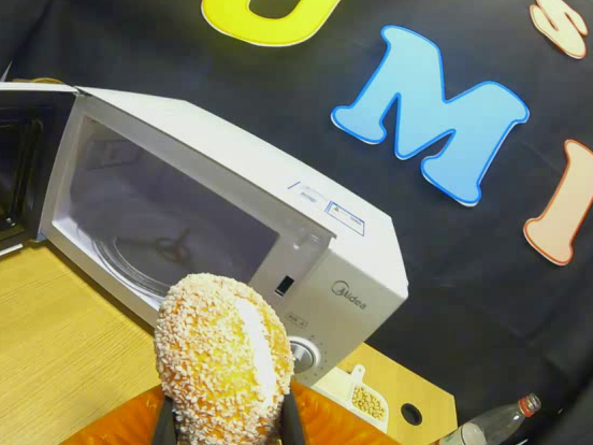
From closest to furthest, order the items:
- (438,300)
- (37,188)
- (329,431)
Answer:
1. (329,431)
2. (37,188)
3. (438,300)

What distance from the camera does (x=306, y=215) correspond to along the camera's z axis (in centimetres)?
28.9

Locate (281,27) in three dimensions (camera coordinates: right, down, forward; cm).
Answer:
(-0.6, -44.8, 59.6)

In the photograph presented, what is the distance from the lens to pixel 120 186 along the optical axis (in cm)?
51.1

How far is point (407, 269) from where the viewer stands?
681 millimetres

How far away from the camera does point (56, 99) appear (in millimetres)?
269

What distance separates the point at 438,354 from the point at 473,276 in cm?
21.6

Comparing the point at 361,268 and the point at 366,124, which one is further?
the point at 366,124

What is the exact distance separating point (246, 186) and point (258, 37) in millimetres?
507

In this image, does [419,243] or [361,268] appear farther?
[419,243]

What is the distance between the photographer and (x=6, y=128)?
23.9 centimetres

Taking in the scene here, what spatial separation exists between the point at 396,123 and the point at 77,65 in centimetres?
72.7

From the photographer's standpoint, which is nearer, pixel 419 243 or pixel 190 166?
pixel 190 166

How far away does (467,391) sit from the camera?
0.699 meters

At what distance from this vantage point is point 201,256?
485 millimetres

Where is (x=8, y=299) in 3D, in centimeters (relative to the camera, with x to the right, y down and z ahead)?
(-31.7, 9.5, 27.5)

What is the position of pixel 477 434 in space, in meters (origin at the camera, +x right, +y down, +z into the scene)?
(0.245, 0.281, 0.304)

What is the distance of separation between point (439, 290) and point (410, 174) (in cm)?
27.6

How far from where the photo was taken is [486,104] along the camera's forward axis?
1.926 feet

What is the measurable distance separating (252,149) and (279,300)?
218 mm

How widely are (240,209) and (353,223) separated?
0.126 m

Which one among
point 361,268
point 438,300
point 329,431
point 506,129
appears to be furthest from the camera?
point 438,300

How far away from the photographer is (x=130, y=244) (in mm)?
421
